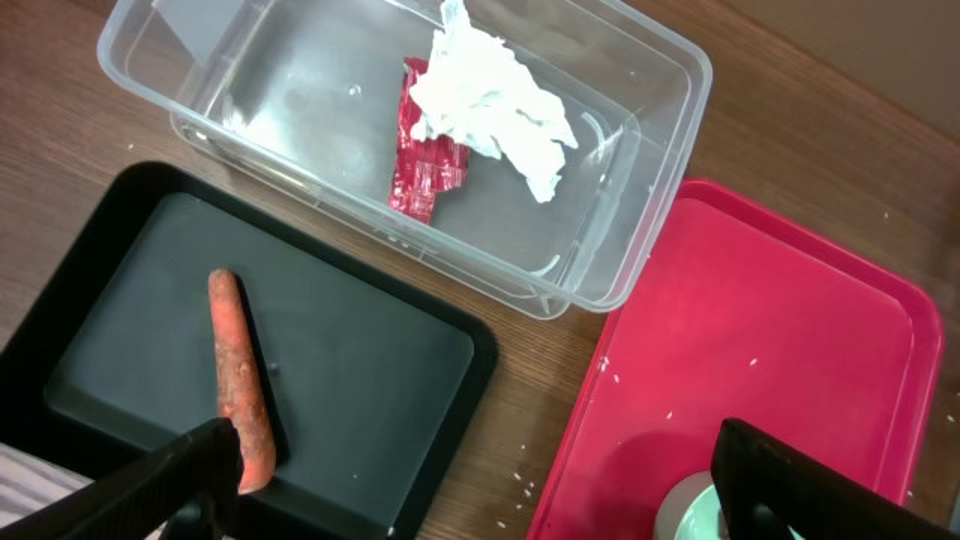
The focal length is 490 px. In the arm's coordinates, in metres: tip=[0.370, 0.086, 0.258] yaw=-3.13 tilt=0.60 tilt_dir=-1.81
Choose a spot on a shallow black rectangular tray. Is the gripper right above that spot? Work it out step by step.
Shallow black rectangular tray: at (378, 354)
Spot straight below the gripper: (418, 361)
Offset right in the image ≈ -0.029 m
Offset up in the image ≈ 0.005 m
Image right, in the arm's axes = (cos(yaw), sin(yaw)) = (cos(-3.13), sin(-3.13)) = (-1.000, -0.012)
Image up, in the arm's axes = (-sin(yaw), cos(yaw)) = (0.012, -1.000)
Move = offset right · image right + offset up · image up = -0.029 · (-1.000, -0.012) + 0.005 · (0.012, -1.000) = (0.029, -0.005) m
Target = tip + move = (0.370, 0.086) + (0.029, -0.005) = (0.399, 0.081) m
Distance to move = √(0.029² + (-0.005)²) = 0.029 m
Lined up (within 0.02 m)? 0.029 ≥ 0.02, so no
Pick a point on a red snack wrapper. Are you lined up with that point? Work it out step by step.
Red snack wrapper: at (431, 159)
Spot straight below the gripper: (418, 361)
Offset right in the image ≈ 0.005 m
Offset up in the image ≈ 0.145 m
Image right, in the arm's axes = (cos(yaw), sin(yaw)) = (cos(-3.13), sin(-3.13)) = (-1.000, -0.012)
Image up, in the arm's axes = (-sin(yaw), cos(yaw)) = (0.012, -1.000)
Move = offset right · image right + offset up · image up = 0.005 · (-1.000, -0.012) + 0.145 · (0.012, -1.000) = (-0.003, -0.145) m
Target = tip + move = (0.370, 0.086) + (-0.003, -0.145) = (0.367, -0.059) m
Distance to move = √((-0.003)² + (-0.145)²) = 0.145 m
Lined up (within 0.02 m)? 0.145 ≥ 0.02, so no
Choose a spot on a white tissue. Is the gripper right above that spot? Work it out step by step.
White tissue: at (485, 104)
Spot straight below the gripper: (418, 361)
Offset right in the image ≈ 0.041 m
Offset up in the image ≈ 0.183 m
Image right, in the arm's axes = (cos(yaw), sin(yaw)) = (cos(-3.13), sin(-3.13)) = (-1.000, -0.012)
Image up, in the arm's axes = (-sin(yaw), cos(yaw)) = (0.012, -1.000)
Move = offset right · image right + offset up · image up = 0.041 · (-1.000, -0.012) + 0.183 · (0.012, -1.000) = (-0.039, -0.183) m
Target = tip + move = (0.370, 0.086) + (-0.039, -0.183) = (0.331, -0.097) m
Distance to move = √((-0.039)² + (-0.183)²) = 0.187 m
Lined up (within 0.02 m)? 0.187 ≥ 0.02, so no
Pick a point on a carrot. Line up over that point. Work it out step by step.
Carrot: at (242, 405)
Spot straight below the gripper: (418, 361)
Offset right in the image ≈ -0.113 m
Offset up in the image ≈ -0.026 m
Image right, in the arm's axes = (cos(yaw), sin(yaw)) = (cos(-3.13), sin(-3.13)) = (-1.000, -0.012)
Image up, in the arm's axes = (-sin(yaw), cos(yaw)) = (0.012, -1.000)
Move = offset right · image right + offset up · image up = -0.113 · (-1.000, -0.012) + (-0.026) · (0.012, -1.000) = (0.113, 0.027) m
Target = tip + move = (0.370, 0.086) + (0.113, 0.027) = (0.483, 0.113) m
Distance to move = √(0.113² + 0.027²) = 0.116 m
Already lined up (within 0.02 m)? 0.116 ≥ 0.02, so no
